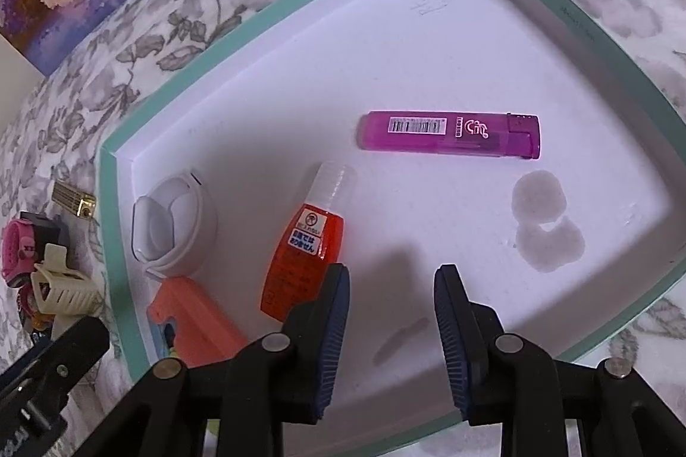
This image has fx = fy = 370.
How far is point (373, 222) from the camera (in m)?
0.163
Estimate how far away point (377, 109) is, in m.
0.182
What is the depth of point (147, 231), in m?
0.162
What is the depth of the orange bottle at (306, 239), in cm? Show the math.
True span ≈ 2.5 cm
Endpoints: (286, 228), (338, 257)
Apparent span = √((338 − 286)² + (257 − 228)²) = 60 px
Distance = focal length × true span ÷ apparent span = 370 × 2.5 ÷ 60 = 15.4 cm
